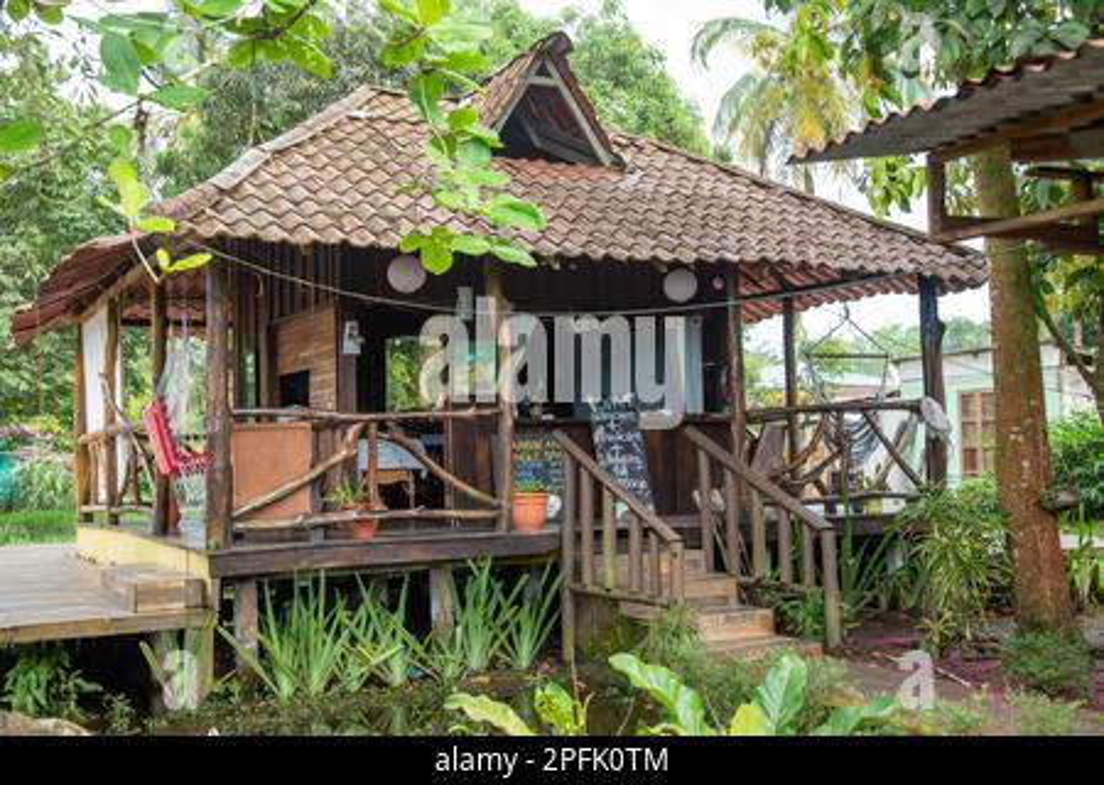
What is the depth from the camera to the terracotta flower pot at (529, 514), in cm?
856.2
